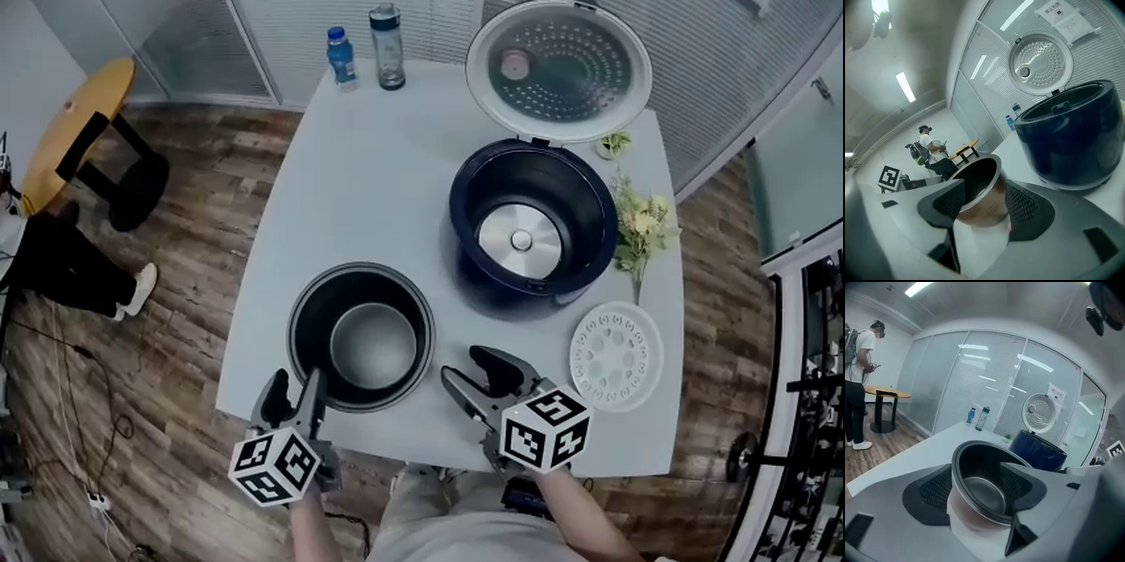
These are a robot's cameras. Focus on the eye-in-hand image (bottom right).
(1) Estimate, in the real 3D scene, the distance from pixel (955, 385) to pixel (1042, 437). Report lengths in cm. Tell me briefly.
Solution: The actual distance between pixel (955, 385) and pixel (1042, 437) is close to 165.2 centimetres.
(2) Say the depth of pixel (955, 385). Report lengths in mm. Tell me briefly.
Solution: In camera coordinates, pixel (955, 385) has a depth of 1322 millimetres.
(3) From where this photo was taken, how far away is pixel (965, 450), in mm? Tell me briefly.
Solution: The estimated depth of pixel (965, 450) from the camera is 193 millimetres.
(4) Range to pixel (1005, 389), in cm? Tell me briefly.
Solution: The range from the camera to pixel (1005, 389) is 118.0 centimetres.
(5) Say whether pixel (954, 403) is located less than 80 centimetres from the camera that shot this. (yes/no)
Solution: No
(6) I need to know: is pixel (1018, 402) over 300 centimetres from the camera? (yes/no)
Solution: No
